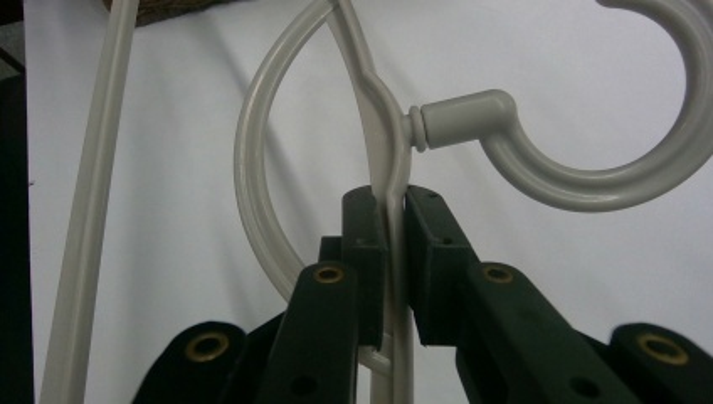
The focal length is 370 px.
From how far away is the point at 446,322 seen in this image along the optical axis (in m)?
0.078

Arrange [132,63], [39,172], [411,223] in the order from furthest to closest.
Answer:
[132,63]
[39,172]
[411,223]

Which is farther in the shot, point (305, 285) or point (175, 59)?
point (175, 59)

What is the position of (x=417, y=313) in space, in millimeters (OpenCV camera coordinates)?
(14, 25, 83)

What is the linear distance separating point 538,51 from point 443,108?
25.2 centimetres

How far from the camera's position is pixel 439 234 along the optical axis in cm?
8.0

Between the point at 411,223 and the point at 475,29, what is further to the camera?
the point at 475,29

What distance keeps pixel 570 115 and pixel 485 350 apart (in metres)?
0.250

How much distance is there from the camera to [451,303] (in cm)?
7.7

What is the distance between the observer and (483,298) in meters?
0.066

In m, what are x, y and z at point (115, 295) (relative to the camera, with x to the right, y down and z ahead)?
(-0.132, 0.051, 0.200)

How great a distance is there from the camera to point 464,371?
2.86 inches

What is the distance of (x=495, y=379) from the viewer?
0.201 ft

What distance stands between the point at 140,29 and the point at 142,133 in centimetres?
10.8

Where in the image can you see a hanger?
(387,159)

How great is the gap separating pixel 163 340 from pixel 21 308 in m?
0.085

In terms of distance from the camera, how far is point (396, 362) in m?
0.089

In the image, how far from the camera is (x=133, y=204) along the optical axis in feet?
0.735
